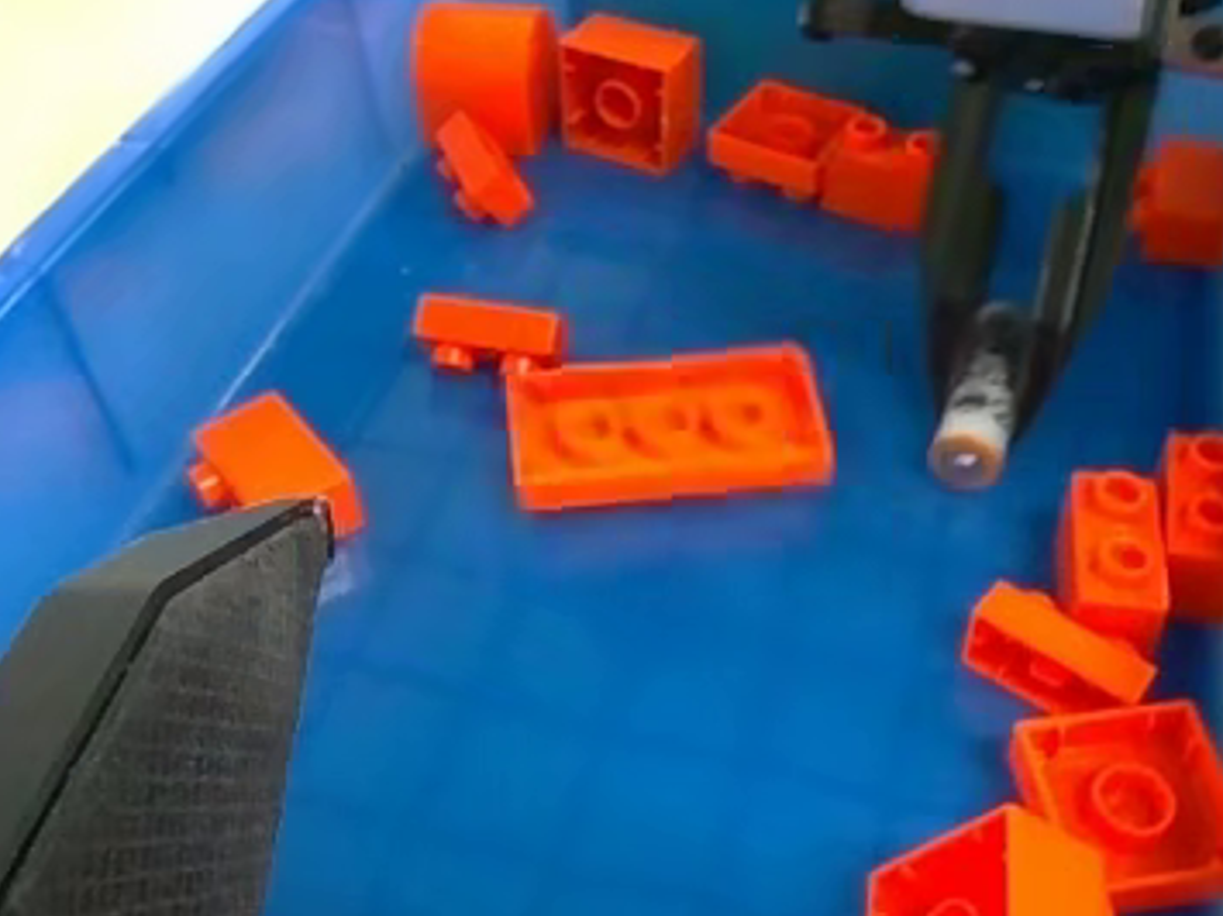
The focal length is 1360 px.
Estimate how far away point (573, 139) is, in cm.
35.7
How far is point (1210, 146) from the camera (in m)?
0.311
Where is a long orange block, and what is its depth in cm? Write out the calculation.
Location: (721, 421)
Endpoints: (510, 444), (822, 412)
Size in pixels = sqrt((822 - 510)**2 + (444 - 412)**2) = 314 px
True size ~ 6.2 cm
Depth = focal length * true size / size in pixels = 1360 * 6.2 / 314 = 26.9 cm
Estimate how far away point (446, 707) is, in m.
0.237
